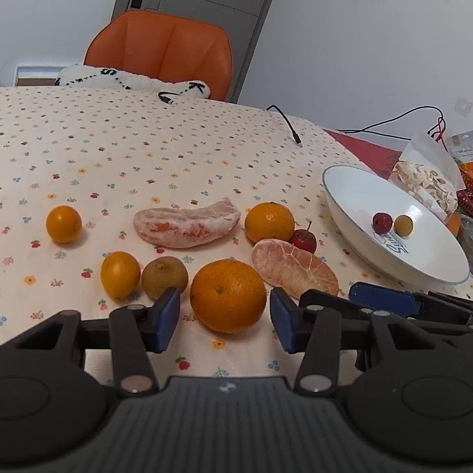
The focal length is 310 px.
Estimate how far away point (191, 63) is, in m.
0.892
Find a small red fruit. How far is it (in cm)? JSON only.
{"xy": [383, 222], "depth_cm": 31.4}
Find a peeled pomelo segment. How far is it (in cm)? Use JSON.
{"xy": [168, 228], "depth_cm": 20.8}
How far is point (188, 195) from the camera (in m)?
0.279
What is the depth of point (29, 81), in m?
1.240
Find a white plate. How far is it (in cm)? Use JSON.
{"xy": [429, 258], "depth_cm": 31.4}
